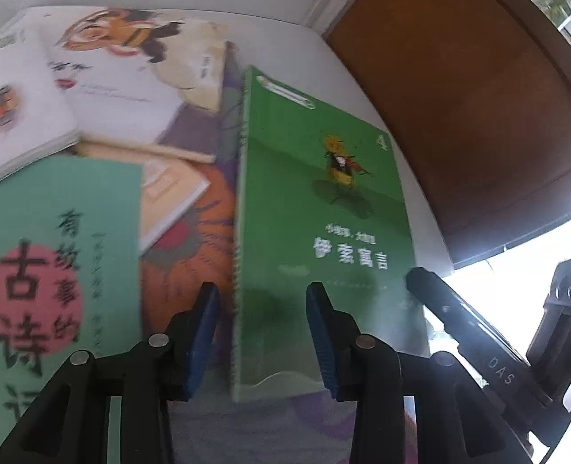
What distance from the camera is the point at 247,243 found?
13.7 centimetres

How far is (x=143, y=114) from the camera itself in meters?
0.123

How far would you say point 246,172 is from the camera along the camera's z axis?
0.502 feet

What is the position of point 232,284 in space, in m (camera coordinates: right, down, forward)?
(-0.025, 0.026, 0.130)

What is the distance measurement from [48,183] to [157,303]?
2.91 inches

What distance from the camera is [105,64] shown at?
122 millimetres

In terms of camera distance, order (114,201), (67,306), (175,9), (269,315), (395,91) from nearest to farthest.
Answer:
(67,306) < (114,201) < (269,315) < (175,9) < (395,91)

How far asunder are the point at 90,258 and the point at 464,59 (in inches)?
13.64

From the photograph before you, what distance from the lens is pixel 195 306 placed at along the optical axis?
0.097 m

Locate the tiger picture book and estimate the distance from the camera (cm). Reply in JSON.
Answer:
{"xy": [139, 71], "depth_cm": 13.3}

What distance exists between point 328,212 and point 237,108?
3.72 inches

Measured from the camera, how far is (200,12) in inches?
8.61

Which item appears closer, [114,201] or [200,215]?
[114,201]

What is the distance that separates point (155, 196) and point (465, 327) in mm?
192

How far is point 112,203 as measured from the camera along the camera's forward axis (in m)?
0.101

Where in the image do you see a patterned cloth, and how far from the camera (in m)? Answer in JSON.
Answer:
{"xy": [184, 243], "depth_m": 0.124}

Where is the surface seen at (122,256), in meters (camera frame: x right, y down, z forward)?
(-0.067, 0.011, 0.099)

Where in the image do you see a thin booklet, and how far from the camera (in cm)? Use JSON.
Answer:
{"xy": [170, 189], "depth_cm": 12.2}

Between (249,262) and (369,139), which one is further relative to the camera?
(369,139)

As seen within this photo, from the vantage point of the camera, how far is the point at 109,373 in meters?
0.062
